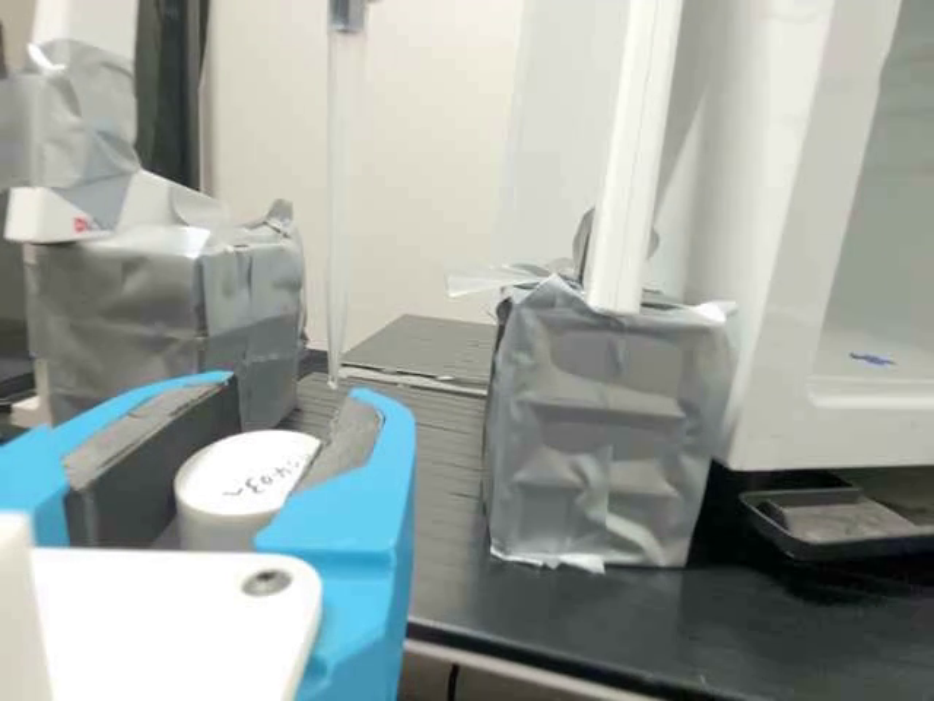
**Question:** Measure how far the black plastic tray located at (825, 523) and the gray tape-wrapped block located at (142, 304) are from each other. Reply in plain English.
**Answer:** Roughly 327 mm.

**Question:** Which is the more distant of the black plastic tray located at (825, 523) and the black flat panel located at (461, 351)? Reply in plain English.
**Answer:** The more distant is the black flat panel.

